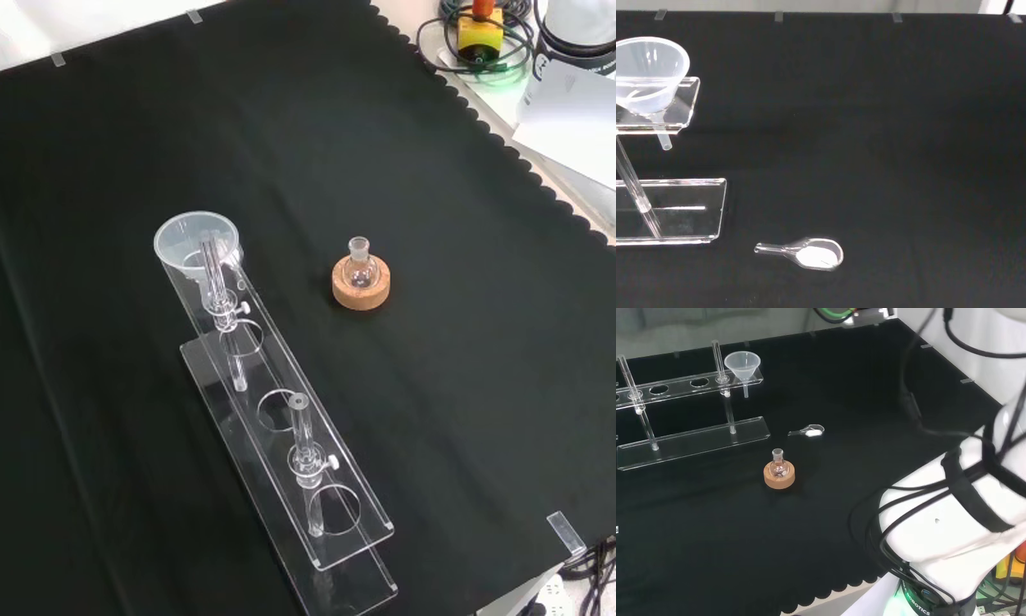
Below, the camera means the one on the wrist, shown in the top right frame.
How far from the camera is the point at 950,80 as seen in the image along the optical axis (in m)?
0.742

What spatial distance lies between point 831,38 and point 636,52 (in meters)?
0.510

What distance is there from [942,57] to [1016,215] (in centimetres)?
38.1

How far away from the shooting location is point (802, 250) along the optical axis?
0.480 m

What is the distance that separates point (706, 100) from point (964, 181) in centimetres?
43.9

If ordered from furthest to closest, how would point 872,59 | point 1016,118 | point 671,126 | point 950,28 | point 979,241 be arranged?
point 950,28
point 872,59
point 1016,118
point 979,241
point 671,126

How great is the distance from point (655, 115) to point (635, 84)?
34mm

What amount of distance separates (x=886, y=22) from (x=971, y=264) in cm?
58.9

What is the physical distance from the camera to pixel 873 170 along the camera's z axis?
1.900ft

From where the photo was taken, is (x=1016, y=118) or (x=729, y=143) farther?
(x=1016, y=118)

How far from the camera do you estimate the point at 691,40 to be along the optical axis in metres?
0.801

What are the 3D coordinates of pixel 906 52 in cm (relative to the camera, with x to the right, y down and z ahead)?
(17.0, -20.7, 80.0)

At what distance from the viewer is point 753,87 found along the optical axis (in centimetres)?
70.3

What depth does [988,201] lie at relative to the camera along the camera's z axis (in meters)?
0.548

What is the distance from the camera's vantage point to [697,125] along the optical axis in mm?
630

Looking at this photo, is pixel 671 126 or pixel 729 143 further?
pixel 729 143

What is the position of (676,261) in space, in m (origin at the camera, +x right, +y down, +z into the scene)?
(-0.173, 0.127, 0.468)

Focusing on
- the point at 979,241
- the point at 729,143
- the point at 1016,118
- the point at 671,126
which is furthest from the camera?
the point at 1016,118

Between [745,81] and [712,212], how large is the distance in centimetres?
29.0

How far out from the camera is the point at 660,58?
0.381 meters

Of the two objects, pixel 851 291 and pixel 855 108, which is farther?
pixel 855 108

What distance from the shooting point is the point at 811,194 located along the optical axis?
54.4cm

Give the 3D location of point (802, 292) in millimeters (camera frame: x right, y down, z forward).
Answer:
(-23, 157, 448)
